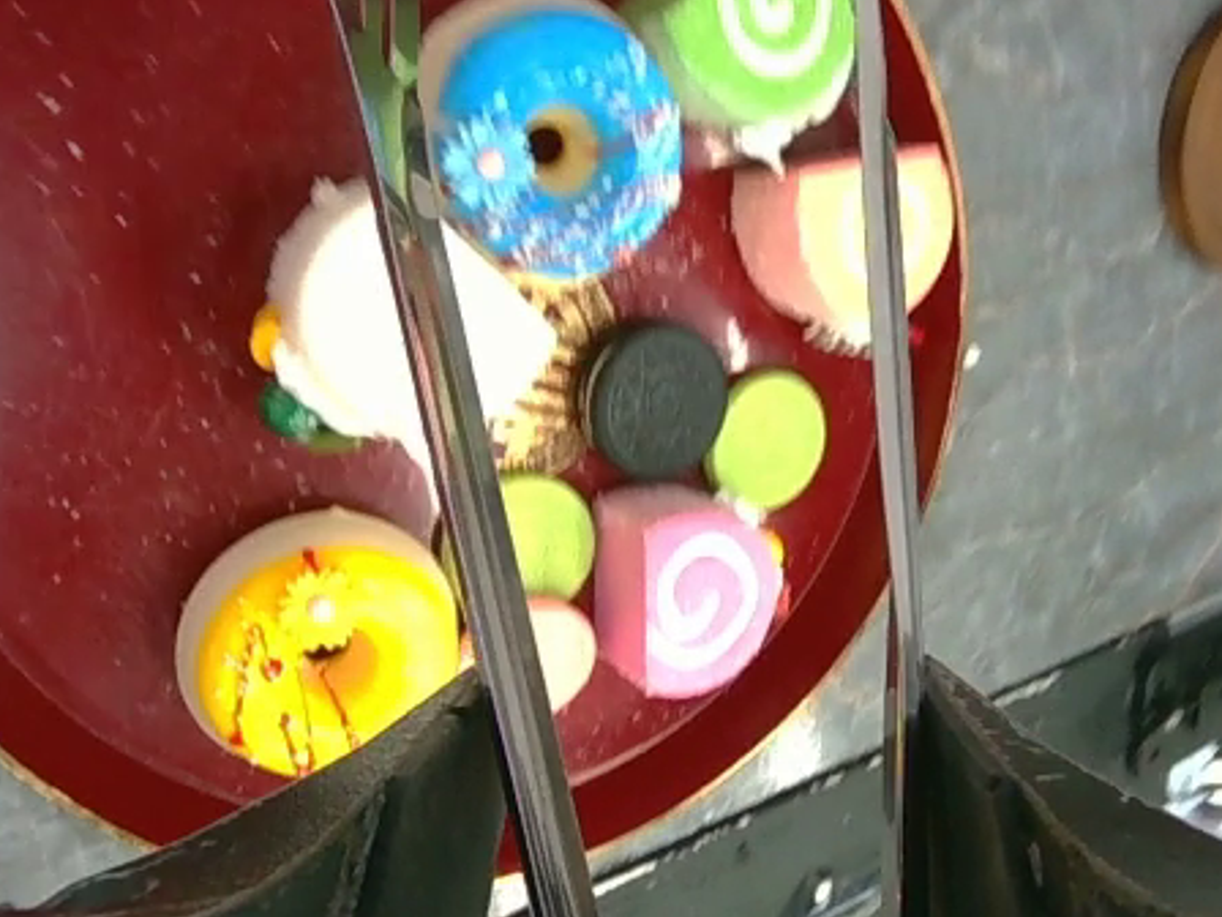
Q: If the arms must not cross, with one working from the image's left and the other from its right, which object goes to the right arm, the yellow donut or the pink swirl roll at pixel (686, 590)?
1. the yellow donut
2. the pink swirl roll
A: 2
Q: The red tray at pixel (91, 105) never gets reached by a sideways scan starting at the image centre if the scan goes which way, left or right?
1. right
2. left
A: 1
Q: Which way should the camera pan to push the yellow donut out of the frame as quickly as possible: left or right?
1. right
2. left
A: 1
